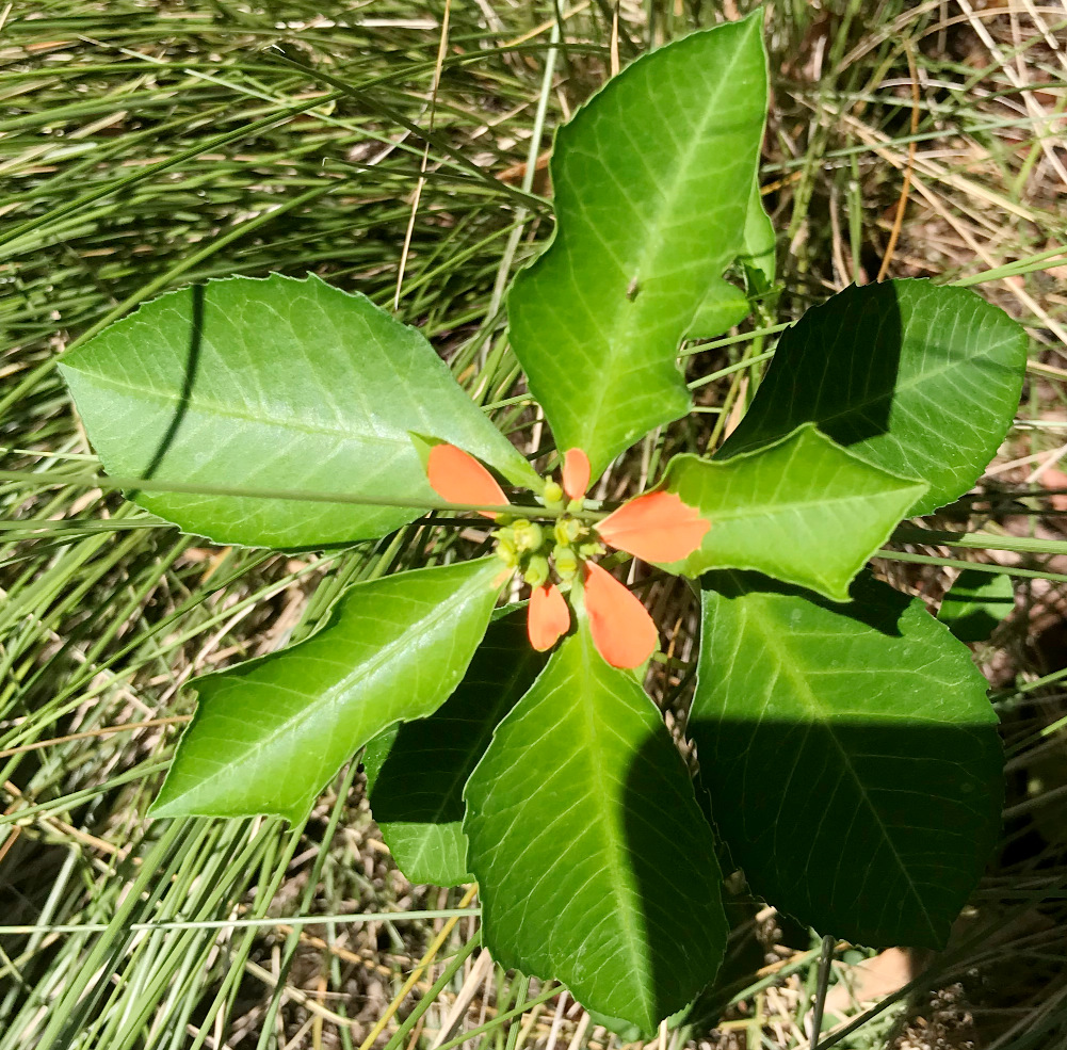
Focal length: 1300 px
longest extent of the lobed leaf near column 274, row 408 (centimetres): 7.5
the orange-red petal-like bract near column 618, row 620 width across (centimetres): 0.9
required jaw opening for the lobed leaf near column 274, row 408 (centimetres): 4.3
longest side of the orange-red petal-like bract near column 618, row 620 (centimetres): 1.7
